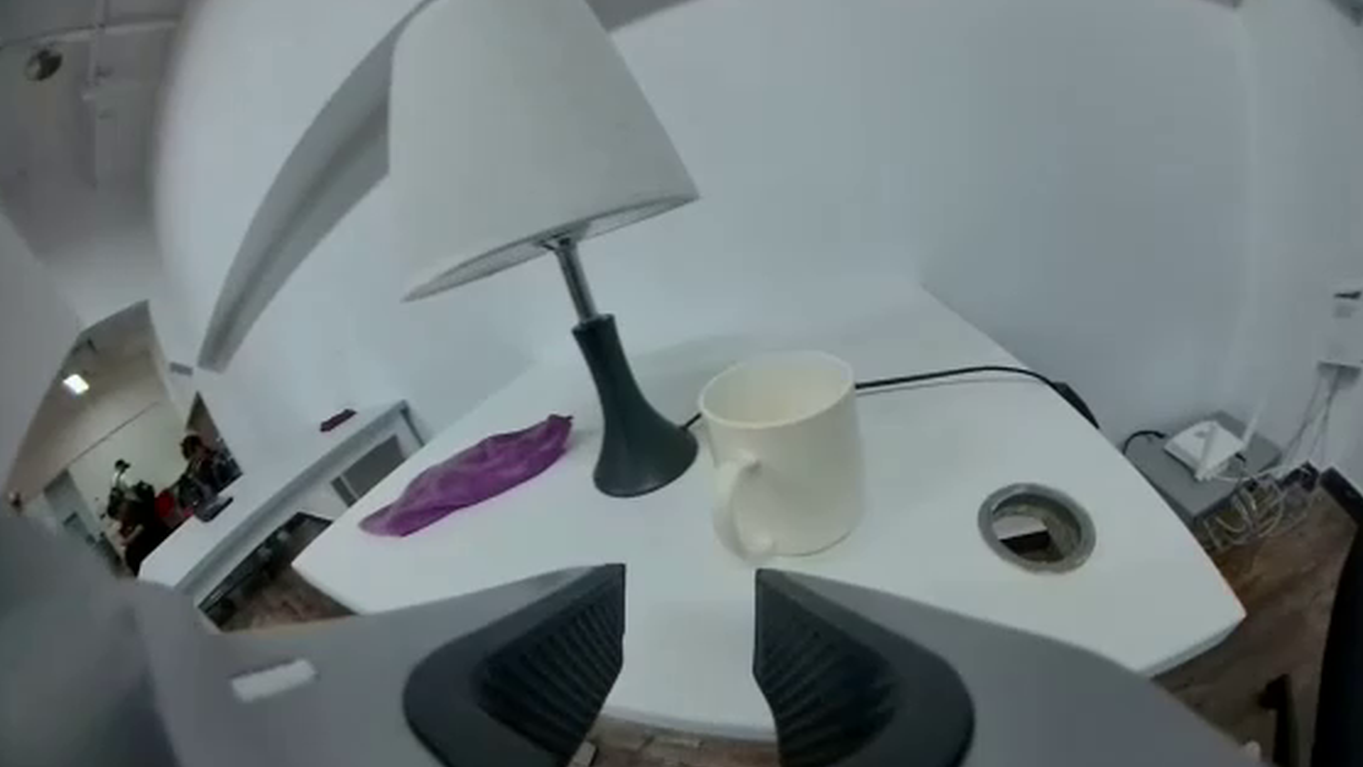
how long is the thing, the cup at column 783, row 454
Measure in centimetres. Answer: Around 11.6 centimetres
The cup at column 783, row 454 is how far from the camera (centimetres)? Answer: Around 16.4 centimetres
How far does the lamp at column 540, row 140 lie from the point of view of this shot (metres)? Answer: Around 0.153 metres
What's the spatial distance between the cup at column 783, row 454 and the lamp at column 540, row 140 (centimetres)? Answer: Around 19.0 centimetres
